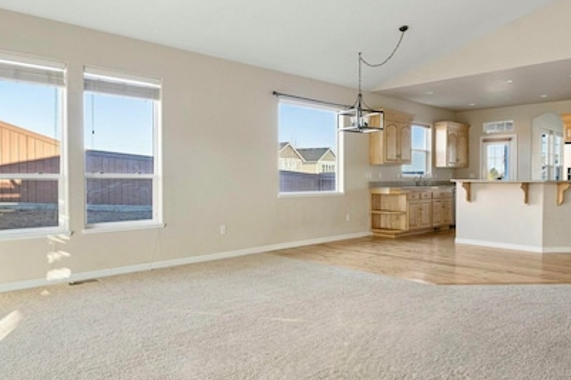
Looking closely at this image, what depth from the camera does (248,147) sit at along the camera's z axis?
6410mm

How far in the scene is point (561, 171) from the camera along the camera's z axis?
823cm

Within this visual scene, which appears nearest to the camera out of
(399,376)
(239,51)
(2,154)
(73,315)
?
(399,376)

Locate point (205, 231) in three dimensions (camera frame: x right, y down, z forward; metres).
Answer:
(-1.02, 0.54, 6.01)

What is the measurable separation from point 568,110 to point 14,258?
30.3ft

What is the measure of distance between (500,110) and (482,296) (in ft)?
21.8

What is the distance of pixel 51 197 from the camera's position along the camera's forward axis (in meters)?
5.02

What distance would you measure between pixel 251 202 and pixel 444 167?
5.08 metres

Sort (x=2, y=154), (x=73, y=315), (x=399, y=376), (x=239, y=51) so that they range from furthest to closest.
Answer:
(x=239, y=51) → (x=2, y=154) → (x=73, y=315) → (x=399, y=376)

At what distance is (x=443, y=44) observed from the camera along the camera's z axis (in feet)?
21.5

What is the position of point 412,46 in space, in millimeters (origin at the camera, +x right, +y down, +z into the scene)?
(1927, -2175, 6466)

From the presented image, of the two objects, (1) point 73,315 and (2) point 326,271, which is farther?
(2) point 326,271

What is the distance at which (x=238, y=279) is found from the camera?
16.0 ft

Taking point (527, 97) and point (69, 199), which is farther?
point (527, 97)

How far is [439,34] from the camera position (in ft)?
20.3

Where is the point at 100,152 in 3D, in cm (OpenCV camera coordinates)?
(-205, -42, 528)

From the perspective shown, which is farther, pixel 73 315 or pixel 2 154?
pixel 2 154

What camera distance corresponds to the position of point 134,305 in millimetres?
4050

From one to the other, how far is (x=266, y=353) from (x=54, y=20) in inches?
160

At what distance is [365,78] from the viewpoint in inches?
293

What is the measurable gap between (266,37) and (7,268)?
3796 millimetres

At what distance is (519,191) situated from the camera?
21.0 ft

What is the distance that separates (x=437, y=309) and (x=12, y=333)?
322 cm
